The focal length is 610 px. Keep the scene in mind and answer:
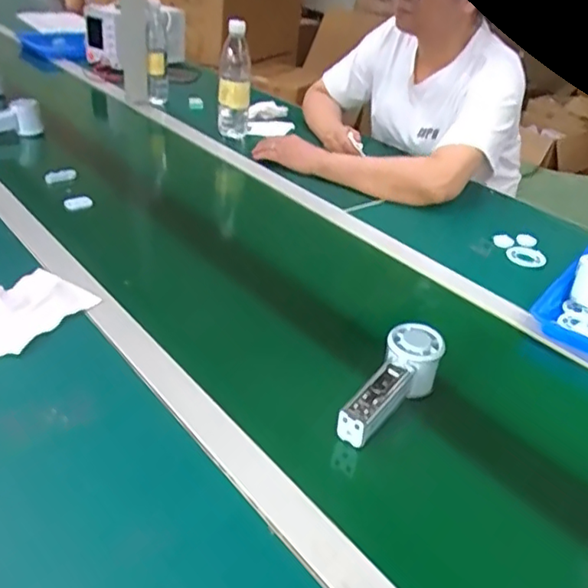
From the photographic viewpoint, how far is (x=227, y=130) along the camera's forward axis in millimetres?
1330

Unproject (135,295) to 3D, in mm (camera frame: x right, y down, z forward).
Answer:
(-412, 5, 1577)

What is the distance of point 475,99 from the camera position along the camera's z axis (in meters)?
1.158

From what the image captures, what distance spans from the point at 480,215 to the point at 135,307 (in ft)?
2.945

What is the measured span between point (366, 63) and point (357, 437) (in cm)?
105.7

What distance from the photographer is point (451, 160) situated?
106.2cm

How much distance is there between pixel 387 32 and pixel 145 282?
833 millimetres

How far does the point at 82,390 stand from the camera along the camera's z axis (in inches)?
23.42

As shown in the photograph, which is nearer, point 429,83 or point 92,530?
point 92,530

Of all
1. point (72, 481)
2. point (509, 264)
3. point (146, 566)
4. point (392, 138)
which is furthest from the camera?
point (392, 138)

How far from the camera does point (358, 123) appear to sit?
145.9cm

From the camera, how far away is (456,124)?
1184mm

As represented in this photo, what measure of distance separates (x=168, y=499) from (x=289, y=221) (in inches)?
39.92

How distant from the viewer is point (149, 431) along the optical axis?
21.50 inches

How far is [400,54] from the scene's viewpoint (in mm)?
1298

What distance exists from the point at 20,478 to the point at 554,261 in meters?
0.797

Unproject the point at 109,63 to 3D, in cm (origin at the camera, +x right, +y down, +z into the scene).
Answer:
(-54.0, -67.5, 178.7)

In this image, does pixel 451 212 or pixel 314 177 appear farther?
pixel 314 177

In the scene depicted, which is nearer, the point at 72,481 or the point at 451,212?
the point at 72,481

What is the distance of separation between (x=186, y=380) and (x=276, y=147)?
55.1 cm

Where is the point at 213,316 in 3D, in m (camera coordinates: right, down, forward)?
(-0.200, 0.057, 1.525)

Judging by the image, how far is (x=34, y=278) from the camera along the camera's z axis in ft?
2.381

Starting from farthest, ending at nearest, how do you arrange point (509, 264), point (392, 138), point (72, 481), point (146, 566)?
point (392, 138)
point (509, 264)
point (72, 481)
point (146, 566)
